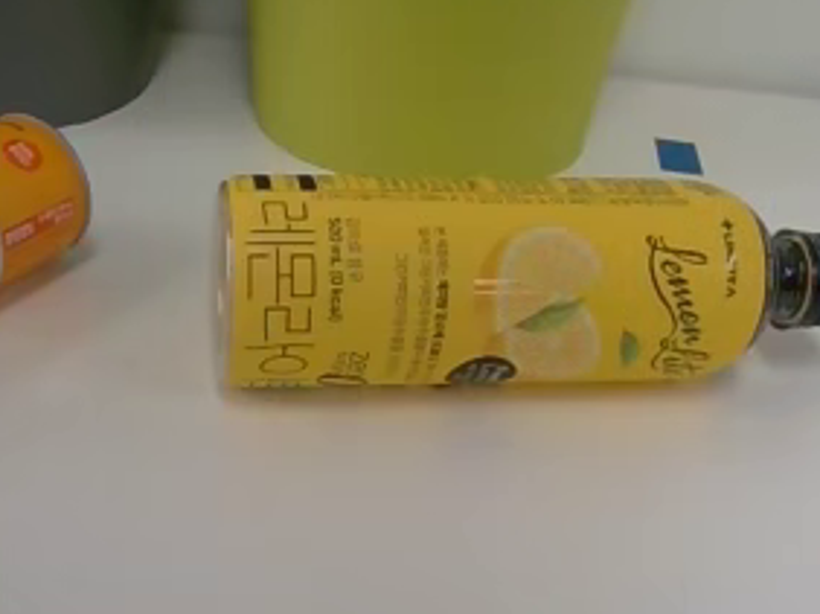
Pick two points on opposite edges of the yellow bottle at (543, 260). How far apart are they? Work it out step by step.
Real size ≈ 6.1 cm
Edge pixels: (543, 181), (543, 382)
Size in the image = 382 - 181 = 201 px
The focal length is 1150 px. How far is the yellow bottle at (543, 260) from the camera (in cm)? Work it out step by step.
Distance = focal length · real size / size in the image = 1150 · 6.1 / 201 = 34.9 cm
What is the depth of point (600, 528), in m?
0.314
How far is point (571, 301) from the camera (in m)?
0.330
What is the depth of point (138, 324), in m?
0.387
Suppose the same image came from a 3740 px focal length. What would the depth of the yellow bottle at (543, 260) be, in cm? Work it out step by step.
Distance = focal length · real size / size in the image = 3740 · 6.1 / 201 = 113.5 cm
